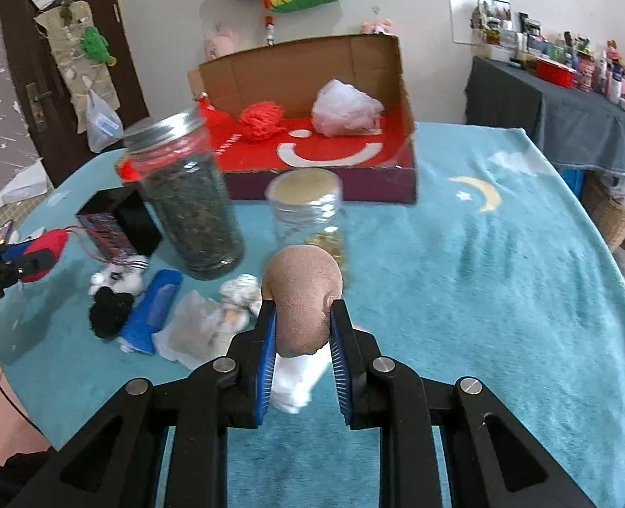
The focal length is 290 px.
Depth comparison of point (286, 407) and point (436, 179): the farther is point (436, 179).
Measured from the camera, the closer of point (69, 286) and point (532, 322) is point (532, 322).
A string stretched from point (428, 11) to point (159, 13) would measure 138cm.
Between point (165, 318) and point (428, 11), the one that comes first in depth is point (165, 318).
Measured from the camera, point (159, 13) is 99cm away.
